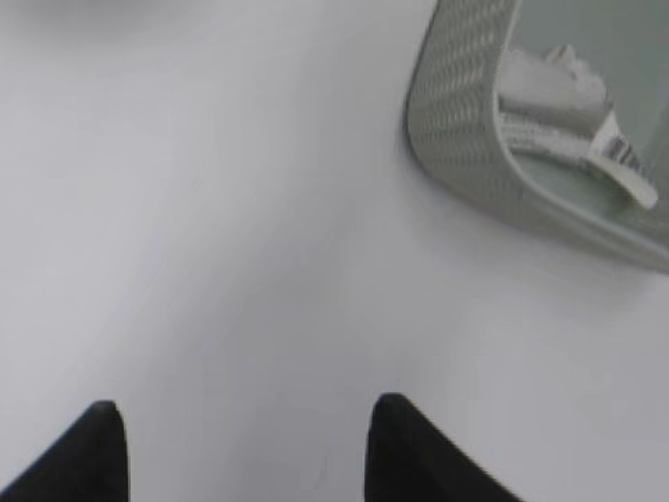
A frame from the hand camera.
What's the remaining forward stroke to the basket at <640, 42>, in cm? 23.6 cm
Could you tell me how far to the left or right the basket at <640, 42> is from the fingers, in cm? Right by 18.4 cm
How much should the hand move up or down, in its own frame, to line up with the basket at <640, 42>, in cm? Up by 5.4 cm
